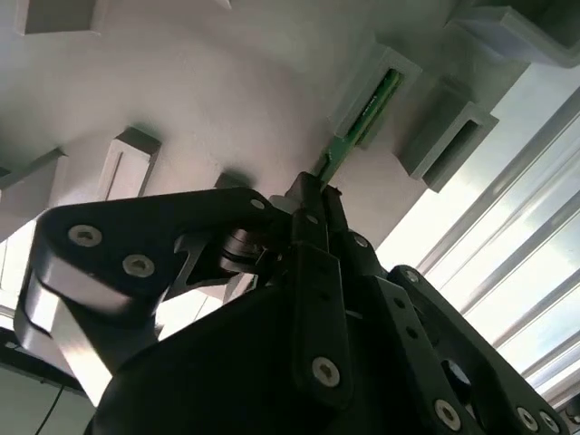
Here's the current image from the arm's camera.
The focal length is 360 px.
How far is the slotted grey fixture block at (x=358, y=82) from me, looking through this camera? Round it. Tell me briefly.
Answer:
About 14 centimetres from the camera.
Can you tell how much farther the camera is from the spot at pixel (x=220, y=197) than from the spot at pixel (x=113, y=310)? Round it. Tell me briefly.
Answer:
Close to 4 centimetres.
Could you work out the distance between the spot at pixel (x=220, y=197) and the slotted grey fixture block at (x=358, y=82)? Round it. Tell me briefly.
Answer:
roughly 7 centimetres
